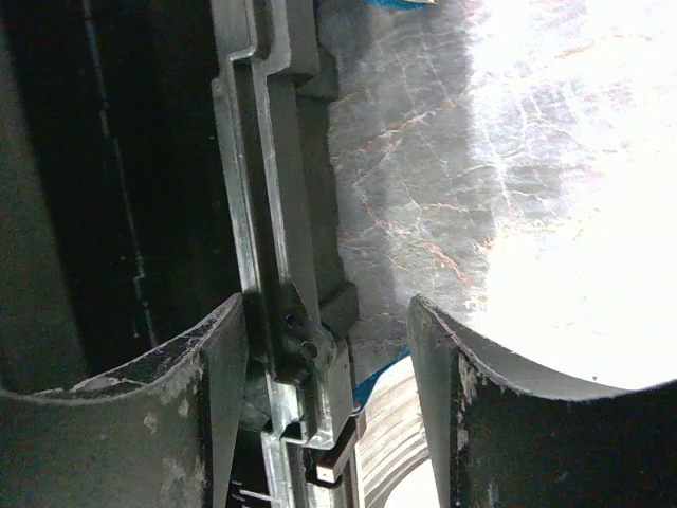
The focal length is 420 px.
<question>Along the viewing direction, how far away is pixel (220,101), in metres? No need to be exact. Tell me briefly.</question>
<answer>The camera is separated from pixel (220,101) by 0.13 m.</answer>
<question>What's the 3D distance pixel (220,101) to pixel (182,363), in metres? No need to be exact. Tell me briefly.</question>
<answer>Between pixel (220,101) and pixel (182,363), the distance is 0.09 m.</answer>
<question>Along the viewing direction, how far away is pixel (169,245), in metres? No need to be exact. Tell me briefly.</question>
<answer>From where the picture was taken, pixel (169,245) is about 0.19 m away.</answer>
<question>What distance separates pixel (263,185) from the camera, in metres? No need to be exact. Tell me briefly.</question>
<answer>Along the camera's viewing axis, pixel (263,185) is 0.14 m out.</answer>
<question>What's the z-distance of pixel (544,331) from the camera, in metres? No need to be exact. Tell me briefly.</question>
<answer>From the lens, pixel (544,331) is about 0.19 m away.</answer>
